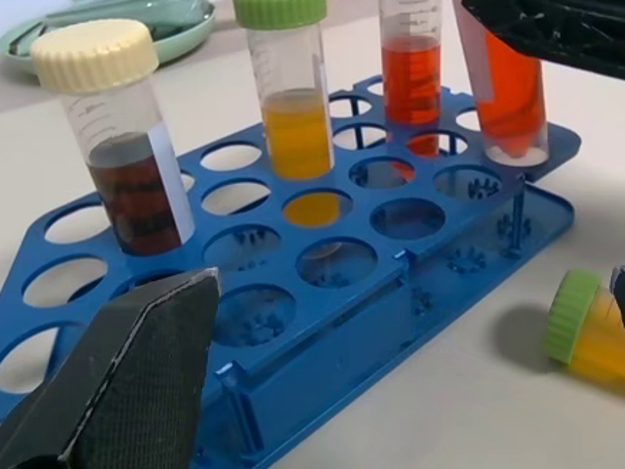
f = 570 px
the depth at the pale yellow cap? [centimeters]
16.5 cm.

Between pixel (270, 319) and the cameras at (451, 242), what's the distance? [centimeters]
Not in this picture.

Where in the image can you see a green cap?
(281, 5)

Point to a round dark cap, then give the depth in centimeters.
Not in the image.

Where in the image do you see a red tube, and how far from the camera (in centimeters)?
(501, 50), 20.6 cm

